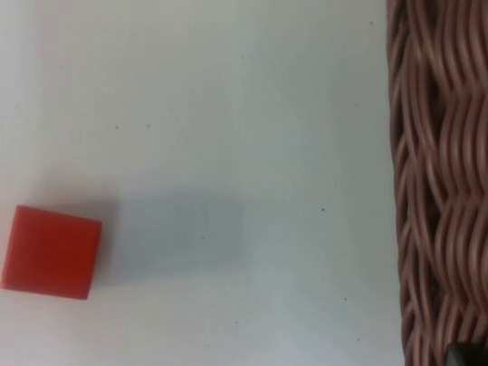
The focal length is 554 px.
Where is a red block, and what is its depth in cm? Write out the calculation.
Pixel: (51, 251)
Edges: (43, 294), (59, 213)
Size in pixels = sqrt((59 - 43)^2 + (294 - 213)^2) = 83 px
Actual size ≈ 3.0 cm
Depth = focal length * actual size / size in pixels = 554 * 3.0 / 83 = 20.0 cm
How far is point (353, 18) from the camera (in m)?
0.298
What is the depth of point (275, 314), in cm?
27.2
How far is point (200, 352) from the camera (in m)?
0.254
